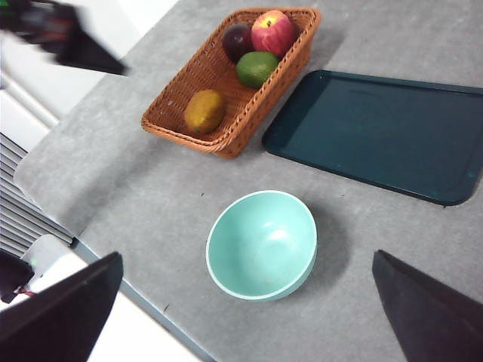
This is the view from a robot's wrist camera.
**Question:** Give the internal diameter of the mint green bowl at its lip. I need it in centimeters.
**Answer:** 11 cm

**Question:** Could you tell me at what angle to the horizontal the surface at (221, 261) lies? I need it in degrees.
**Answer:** 69°

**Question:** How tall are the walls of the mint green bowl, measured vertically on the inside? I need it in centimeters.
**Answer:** 5 cm

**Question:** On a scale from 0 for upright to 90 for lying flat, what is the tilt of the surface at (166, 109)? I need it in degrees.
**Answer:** 15°

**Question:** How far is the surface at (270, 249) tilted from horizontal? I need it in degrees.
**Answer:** 4°

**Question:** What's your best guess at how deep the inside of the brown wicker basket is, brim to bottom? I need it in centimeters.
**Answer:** 6 cm

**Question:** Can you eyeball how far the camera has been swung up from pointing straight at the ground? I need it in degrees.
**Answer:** 41°

